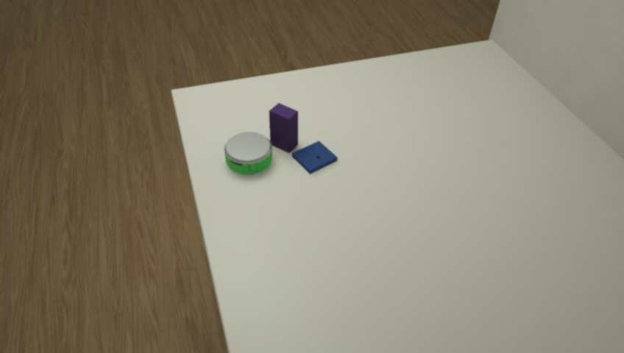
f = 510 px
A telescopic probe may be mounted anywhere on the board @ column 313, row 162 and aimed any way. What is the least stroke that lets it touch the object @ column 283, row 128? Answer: ~9 millimeters
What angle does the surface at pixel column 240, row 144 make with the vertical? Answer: ~90°
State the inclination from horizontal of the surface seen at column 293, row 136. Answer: ~90°
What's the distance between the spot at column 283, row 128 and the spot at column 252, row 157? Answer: ~78 millimeters
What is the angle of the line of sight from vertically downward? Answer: ~45°
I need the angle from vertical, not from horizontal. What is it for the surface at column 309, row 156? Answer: ~90°
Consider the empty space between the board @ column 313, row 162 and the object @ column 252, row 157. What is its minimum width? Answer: ~36 millimeters
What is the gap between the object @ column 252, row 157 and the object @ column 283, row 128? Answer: ~13 millimeters
